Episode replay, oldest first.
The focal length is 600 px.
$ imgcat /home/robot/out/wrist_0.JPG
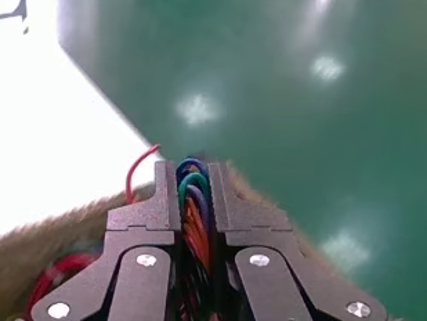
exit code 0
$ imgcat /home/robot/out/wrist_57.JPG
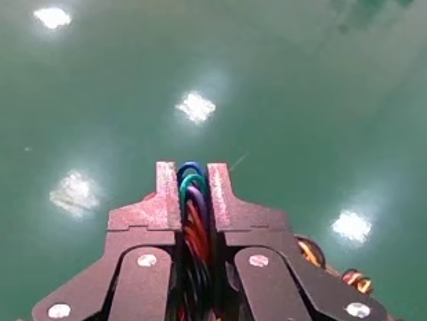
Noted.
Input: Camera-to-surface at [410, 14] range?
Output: 378cm
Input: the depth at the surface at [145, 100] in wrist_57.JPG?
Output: 217cm
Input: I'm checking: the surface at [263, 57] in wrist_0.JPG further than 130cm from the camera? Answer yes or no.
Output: Yes
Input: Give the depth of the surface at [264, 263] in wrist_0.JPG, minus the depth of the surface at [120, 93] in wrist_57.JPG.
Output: -202cm
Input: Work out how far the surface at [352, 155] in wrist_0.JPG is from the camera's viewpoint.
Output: 206cm
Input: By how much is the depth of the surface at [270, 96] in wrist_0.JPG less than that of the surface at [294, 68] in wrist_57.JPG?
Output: 51cm
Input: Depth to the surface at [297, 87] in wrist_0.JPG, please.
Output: 232cm
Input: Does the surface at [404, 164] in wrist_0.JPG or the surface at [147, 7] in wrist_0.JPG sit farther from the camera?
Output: The surface at [147, 7] in wrist_0.JPG
